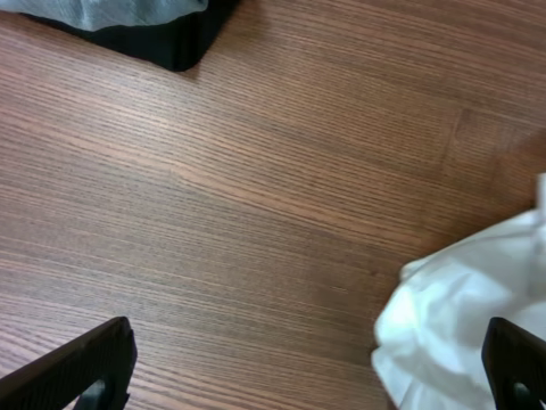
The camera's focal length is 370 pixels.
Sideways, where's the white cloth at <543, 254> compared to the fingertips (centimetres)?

Right 15 centimetres.

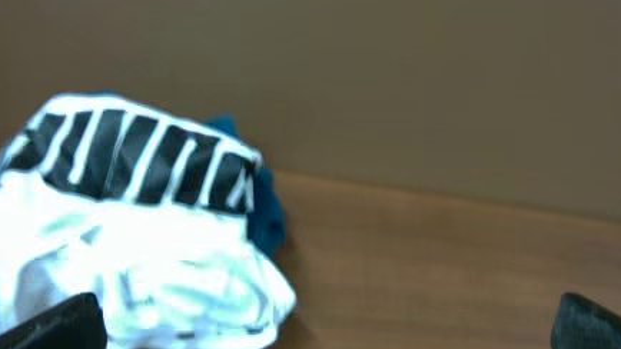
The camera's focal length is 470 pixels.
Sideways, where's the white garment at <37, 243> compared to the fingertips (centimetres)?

Left 19 centimetres.

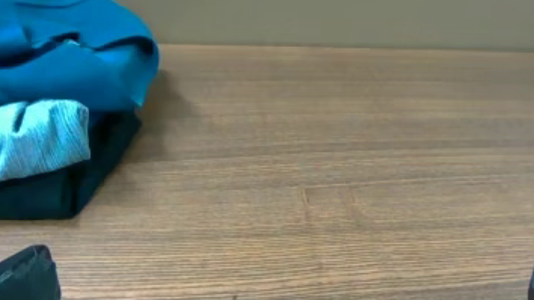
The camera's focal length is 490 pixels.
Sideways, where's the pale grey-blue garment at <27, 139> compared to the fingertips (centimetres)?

Left 17 centimetres.

